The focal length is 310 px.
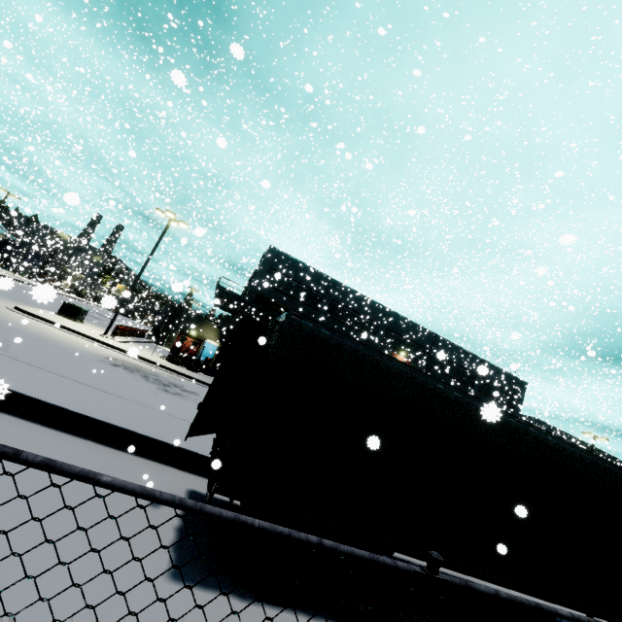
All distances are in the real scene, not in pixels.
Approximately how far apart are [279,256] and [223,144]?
99.0 feet

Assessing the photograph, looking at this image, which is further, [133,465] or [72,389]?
[72,389]

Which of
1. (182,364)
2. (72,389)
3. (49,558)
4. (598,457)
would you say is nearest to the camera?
(49,558)

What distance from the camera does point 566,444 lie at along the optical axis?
6262 millimetres

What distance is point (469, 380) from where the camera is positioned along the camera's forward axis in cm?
4191

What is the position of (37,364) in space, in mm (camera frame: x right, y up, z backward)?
(-7869, -1551, -8945)

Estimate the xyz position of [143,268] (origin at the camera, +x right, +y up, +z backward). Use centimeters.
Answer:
(-1229, 310, -2280)

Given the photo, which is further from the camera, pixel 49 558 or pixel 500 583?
pixel 500 583

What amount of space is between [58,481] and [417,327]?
39.2 meters

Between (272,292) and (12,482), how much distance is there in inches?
1197

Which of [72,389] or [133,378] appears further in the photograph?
[133,378]

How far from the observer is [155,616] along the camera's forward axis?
3.51 metres

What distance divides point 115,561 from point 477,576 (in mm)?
5698

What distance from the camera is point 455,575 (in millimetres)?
8203

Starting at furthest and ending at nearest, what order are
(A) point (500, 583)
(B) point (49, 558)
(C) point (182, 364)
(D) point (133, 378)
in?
(C) point (182, 364)
(D) point (133, 378)
(A) point (500, 583)
(B) point (49, 558)

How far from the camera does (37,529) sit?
3992 mm

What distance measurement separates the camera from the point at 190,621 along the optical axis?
3.62 meters

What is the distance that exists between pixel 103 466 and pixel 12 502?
1.94 metres

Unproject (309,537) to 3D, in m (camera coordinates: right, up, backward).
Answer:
(-0.01, -0.95, -1.31)

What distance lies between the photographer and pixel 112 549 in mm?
4188

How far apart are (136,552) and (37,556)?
1.15 m

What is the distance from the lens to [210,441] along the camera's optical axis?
8859 millimetres

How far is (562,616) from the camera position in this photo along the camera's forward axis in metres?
1.69
